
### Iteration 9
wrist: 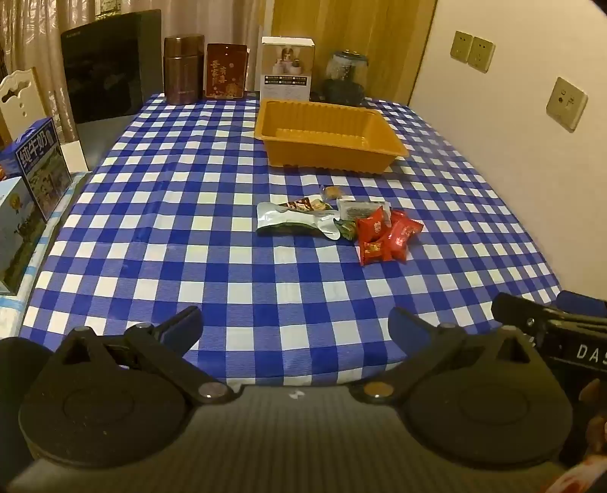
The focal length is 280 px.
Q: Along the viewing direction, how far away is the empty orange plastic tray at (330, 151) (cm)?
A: 47.3
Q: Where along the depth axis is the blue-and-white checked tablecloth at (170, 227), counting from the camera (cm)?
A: 36.3

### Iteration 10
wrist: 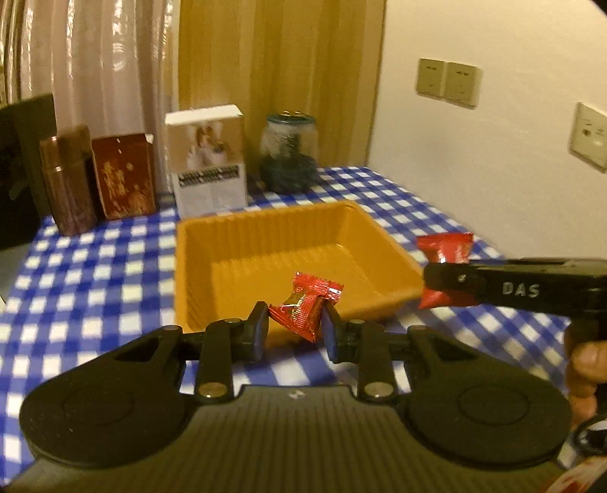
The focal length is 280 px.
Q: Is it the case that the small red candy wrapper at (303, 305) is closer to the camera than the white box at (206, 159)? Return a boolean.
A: true
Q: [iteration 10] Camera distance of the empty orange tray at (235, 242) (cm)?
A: 40.6
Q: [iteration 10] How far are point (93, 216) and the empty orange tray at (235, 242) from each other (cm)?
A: 30.8
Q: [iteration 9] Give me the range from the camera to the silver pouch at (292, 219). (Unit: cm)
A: 37.7
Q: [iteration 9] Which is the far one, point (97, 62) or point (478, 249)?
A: point (97, 62)
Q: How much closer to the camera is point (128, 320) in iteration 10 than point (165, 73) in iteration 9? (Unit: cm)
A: 30.8
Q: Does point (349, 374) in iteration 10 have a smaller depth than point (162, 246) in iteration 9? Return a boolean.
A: true
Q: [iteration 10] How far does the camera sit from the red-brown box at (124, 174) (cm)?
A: 43.7
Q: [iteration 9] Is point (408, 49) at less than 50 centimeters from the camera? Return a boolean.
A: false
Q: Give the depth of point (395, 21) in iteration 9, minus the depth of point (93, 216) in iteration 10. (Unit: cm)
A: 21.2
